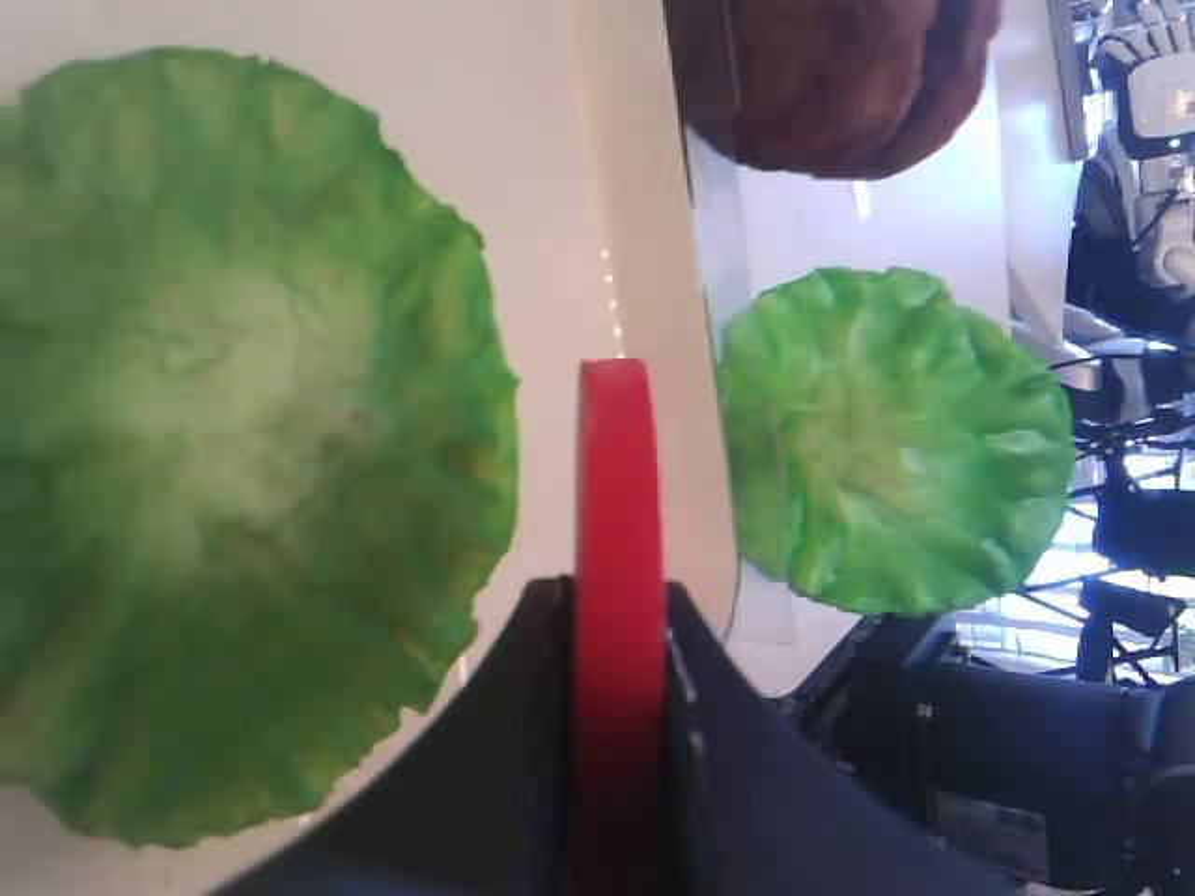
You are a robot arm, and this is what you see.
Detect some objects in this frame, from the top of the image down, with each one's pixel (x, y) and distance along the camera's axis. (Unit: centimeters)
- brown bun: [828, 88]; 23.5 cm
- green lettuce leaf: [258, 434]; 14.7 cm
- green lettuce leaf: [891, 448]; 28.7 cm

